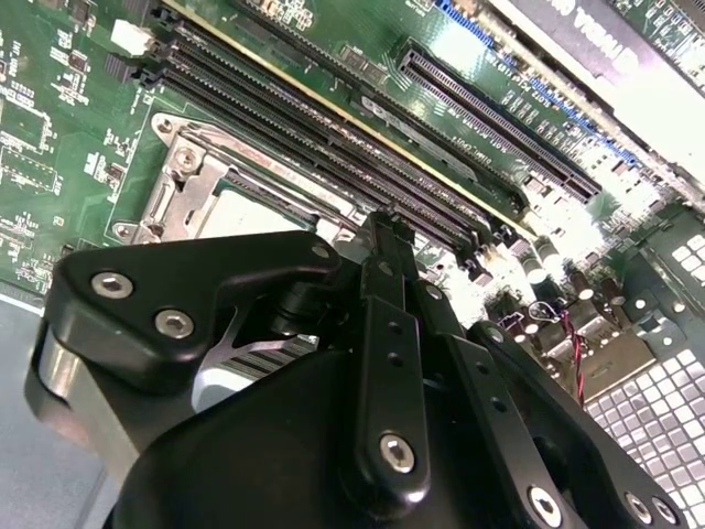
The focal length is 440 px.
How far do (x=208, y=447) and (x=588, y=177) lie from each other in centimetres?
15.8

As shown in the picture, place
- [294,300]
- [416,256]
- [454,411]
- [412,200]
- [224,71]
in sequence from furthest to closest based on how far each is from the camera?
[416,256]
[412,200]
[224,71]
[294,300]
[454,411]

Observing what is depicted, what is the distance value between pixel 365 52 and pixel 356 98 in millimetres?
22

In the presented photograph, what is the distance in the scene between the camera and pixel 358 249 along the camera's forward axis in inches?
5.51

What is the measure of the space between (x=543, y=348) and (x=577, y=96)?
15.7 cm

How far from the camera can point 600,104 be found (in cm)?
8.4

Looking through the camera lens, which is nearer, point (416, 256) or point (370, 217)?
point (370, 217)

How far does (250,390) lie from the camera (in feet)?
0.24

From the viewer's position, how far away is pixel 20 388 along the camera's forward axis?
18.4 centimetres

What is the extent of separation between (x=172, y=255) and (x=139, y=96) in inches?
3.78

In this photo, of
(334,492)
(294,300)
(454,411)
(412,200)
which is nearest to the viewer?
(334,492)

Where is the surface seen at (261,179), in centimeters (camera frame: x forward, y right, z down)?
(16.9, -3.5, -3.2)

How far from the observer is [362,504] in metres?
0.06

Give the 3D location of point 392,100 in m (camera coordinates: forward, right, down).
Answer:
(0.152, 0.015, -0.056)

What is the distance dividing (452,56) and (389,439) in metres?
0.12

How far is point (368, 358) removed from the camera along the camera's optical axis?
0.266 ft

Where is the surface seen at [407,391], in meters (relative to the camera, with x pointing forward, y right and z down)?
(0.077, 0.010, 0.023)

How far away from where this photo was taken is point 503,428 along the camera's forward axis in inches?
3.07

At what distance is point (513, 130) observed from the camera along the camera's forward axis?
147mm

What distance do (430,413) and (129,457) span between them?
0.05 m

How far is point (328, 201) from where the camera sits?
176 millimetres

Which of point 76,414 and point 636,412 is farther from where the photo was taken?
point 636,412
